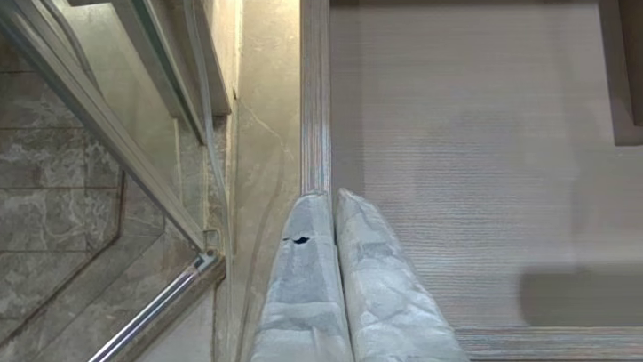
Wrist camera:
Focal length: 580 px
distance from camera to pixel 138,243 ... 660 millimetres
depth of pixel 482,32 ... 498 millimetres
Distance (pixel 7,22, pixel 164,236) ... 451 millimetres
lens-to-pixel 236,73 distance ... 756 millimetres
sensor-to-pixel 363,143 distance ... 465 millimetres
